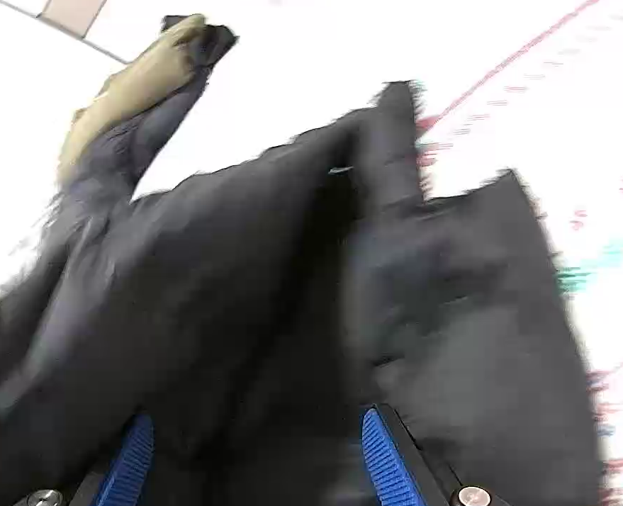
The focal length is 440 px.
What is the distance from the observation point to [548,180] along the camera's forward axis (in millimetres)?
177

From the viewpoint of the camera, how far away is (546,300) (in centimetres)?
14.9

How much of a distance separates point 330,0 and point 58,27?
6.366 feet

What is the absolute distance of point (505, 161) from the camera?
202 mm

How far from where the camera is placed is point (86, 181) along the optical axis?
871 millimetres

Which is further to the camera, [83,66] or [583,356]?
[83,66]

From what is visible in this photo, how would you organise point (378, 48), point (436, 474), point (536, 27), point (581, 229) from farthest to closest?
point (378, 48) > point (536, 27) > point (581, 229) > point (436, 474)

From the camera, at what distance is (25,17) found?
1616 millimetres

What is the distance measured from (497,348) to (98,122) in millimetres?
958

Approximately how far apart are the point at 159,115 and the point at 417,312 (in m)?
0.798

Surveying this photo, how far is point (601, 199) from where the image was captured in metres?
0.152

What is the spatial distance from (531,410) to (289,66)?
494mm

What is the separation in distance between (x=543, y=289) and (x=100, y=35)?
2.288 meters

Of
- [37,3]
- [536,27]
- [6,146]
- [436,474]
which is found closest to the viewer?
[436,474]

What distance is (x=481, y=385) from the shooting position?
142mm

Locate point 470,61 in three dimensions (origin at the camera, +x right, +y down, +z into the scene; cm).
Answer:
(10.8, -12.8, 25.8)

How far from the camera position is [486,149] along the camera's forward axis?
0.215 metres

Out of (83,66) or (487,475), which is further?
(83,66)

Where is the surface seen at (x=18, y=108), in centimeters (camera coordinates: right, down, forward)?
(-98.2, -53.0, 120.5)

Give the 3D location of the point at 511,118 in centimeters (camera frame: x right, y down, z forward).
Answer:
(10.8, -7.3, 21.0)

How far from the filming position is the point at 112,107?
2.763ft

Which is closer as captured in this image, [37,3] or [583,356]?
[583,356]

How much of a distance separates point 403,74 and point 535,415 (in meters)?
0.264
